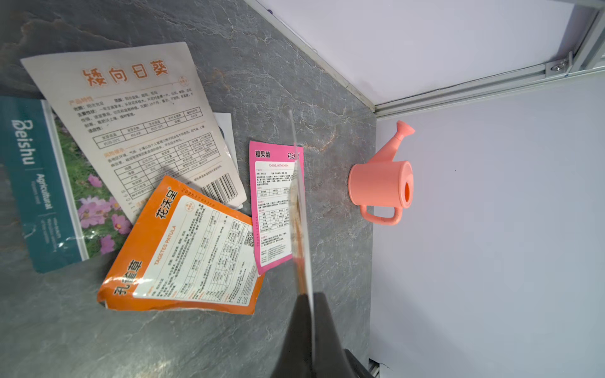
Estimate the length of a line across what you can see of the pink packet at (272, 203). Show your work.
Actual size ~ 17.3 cm
Endpoints: (271, 144), (274, 266)
Size in the image = sqrt((274 - 271)**2 + (266 - 144)**2) = 122 px
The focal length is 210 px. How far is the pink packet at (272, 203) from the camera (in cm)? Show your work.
Depth = focal length * actual size / size in the image = 210 * 17.3 / 122 = 29.8 cm
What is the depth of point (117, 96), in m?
0.180
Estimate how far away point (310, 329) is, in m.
0.072
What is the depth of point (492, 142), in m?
0.498
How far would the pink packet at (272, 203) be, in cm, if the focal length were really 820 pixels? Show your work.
Depth = focal length * actual size / size in the image = 820 * 17.3 / 122 = 116.3 cm
